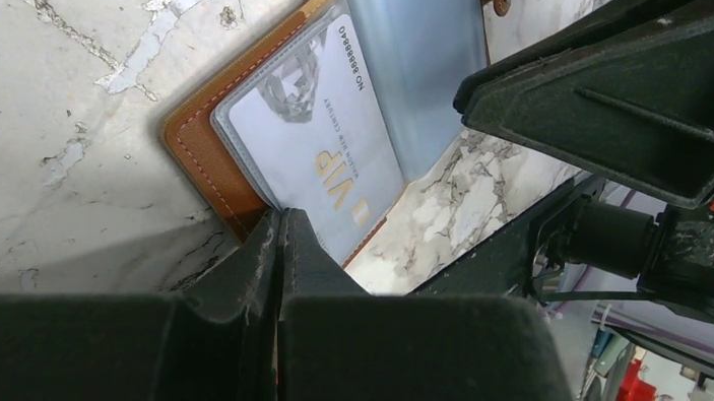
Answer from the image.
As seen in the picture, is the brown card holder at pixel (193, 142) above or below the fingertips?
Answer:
above
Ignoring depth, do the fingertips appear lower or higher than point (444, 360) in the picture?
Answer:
higher
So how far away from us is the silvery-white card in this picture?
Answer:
14.2 cm
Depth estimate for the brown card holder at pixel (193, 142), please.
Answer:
12.2 cm
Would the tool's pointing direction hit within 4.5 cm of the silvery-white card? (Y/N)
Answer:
Y
